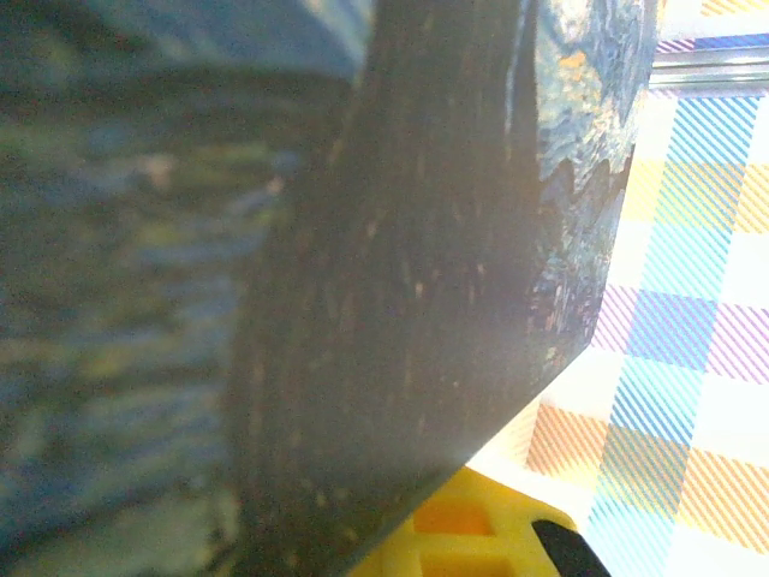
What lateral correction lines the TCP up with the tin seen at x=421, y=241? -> The arm's lateral step to align the jaws with the tin seen at x=421, y=241 is 0.2 inches right.
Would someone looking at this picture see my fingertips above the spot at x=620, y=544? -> Yes.
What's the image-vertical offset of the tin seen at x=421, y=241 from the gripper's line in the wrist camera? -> In the tool frame, the tin seen at x=421, y=241's up/down displacement from the approach line is 2.1 inches up.
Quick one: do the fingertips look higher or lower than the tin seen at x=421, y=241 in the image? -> The fingertips are lower in the image.
